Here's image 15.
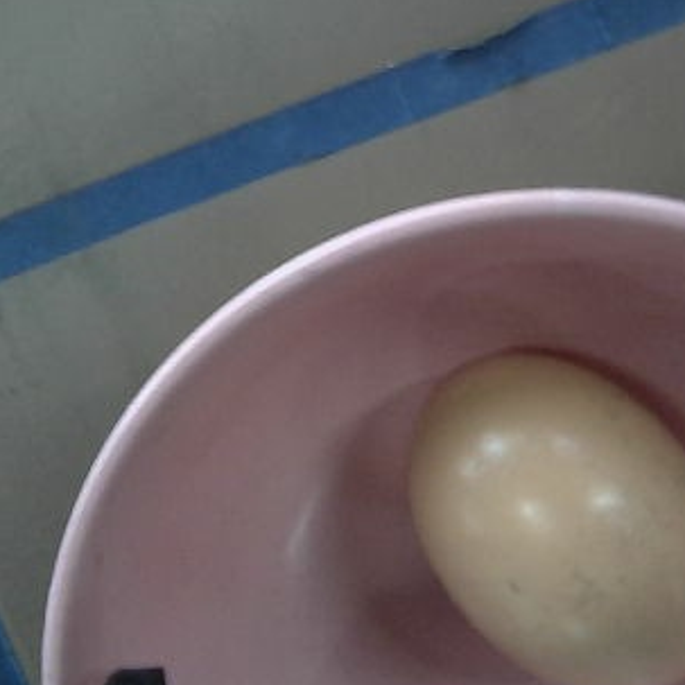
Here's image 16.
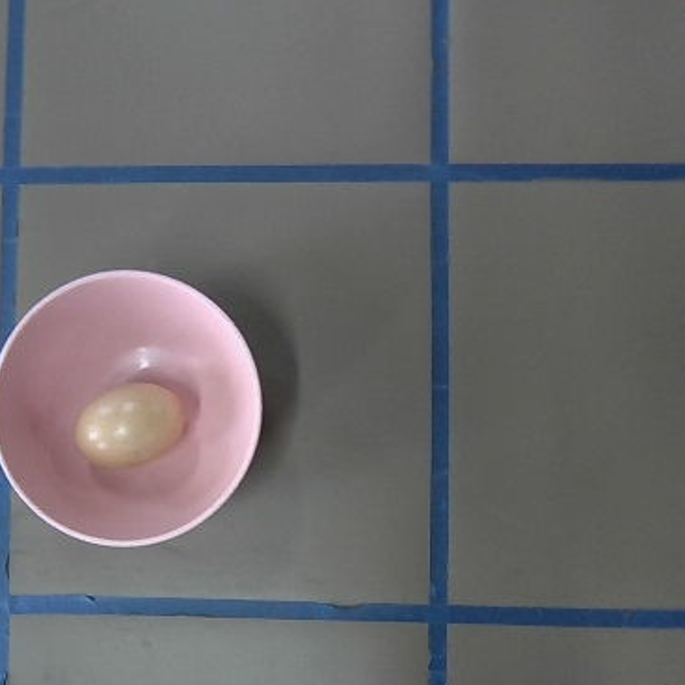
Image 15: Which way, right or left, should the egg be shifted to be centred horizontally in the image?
left

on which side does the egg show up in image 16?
left

